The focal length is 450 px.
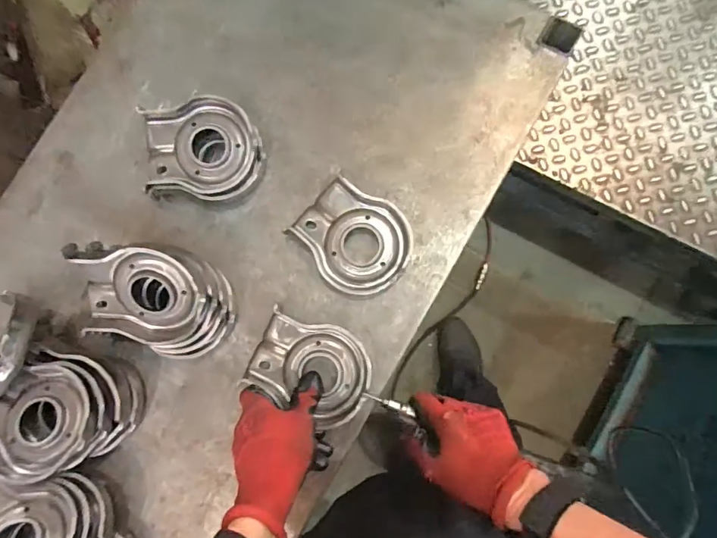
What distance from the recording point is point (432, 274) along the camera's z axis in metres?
0.48

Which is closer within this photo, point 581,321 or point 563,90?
point 563,90

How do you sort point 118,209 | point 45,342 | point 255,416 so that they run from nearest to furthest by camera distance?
point 255,416 → point 45,342 → point 118,209

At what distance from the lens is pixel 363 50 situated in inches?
20.03

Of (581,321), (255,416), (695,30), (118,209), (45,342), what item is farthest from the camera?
(581,321)

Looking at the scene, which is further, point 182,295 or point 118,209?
point 118,209

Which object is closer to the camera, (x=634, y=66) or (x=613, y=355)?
(x=634, y=66)

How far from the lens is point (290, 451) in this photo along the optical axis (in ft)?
1.26

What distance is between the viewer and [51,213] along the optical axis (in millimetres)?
526

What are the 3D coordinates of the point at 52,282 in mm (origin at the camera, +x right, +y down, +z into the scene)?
(-333, 14, 494)

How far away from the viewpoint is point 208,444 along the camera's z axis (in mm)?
484

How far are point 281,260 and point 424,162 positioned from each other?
192 millimetres

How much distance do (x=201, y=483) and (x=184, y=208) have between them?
0.30 m

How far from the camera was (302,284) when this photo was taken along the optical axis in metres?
0.49

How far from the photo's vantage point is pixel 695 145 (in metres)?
0.91

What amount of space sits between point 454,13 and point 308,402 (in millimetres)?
454

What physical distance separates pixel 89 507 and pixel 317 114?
1.513ft

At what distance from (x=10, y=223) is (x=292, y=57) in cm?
37.7

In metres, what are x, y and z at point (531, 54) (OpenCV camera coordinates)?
(0.192, -0.237, 0.503)

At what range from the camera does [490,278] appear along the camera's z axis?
1.18 meters

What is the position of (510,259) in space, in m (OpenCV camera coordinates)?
(0.413, -0.026, 1.232)

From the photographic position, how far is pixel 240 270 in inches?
19.92

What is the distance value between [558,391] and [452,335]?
0.29m
